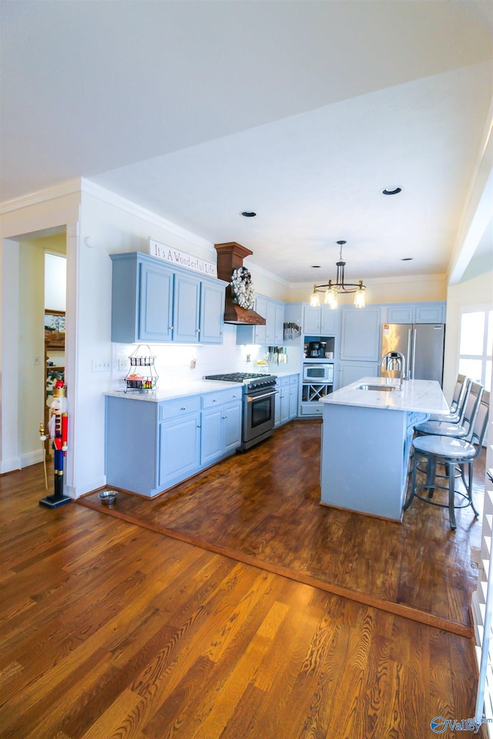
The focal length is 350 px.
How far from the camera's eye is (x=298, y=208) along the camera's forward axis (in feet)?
11.3

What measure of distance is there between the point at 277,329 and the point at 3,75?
16.1ft

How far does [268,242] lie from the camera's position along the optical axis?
4570mm

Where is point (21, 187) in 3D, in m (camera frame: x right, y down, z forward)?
(-1.98, -1.60, 3.11)

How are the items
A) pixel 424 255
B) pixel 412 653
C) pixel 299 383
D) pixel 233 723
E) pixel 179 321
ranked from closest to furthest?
pixel 233 723 < pixel 412 653 < pixel 179 321 < pixel 424 255 < pixel 299 383

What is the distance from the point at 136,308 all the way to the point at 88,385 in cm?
80

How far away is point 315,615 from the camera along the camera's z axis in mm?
1812

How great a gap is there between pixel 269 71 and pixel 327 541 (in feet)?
9.23

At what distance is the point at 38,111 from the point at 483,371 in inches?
224

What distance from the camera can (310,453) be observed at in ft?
15.1

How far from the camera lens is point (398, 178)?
2.79 metres

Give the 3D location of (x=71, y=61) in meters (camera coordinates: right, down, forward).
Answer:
(-0.84, -1.48, 1.69)

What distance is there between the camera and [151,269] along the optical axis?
324 centimetres

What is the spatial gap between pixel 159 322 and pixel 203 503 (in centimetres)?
172

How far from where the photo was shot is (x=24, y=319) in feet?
12.4

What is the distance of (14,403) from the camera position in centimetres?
369

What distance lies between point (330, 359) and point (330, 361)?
0.04 meters

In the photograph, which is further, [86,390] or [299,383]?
[299,383]

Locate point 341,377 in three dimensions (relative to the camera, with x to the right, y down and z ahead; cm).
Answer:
(180, 15, 670)

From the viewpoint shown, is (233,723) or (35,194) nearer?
(233,723)

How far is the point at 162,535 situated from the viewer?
2.53m

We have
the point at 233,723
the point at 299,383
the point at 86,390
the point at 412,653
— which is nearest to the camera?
the point at 233,723

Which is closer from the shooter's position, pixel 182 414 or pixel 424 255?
pixel 182 414
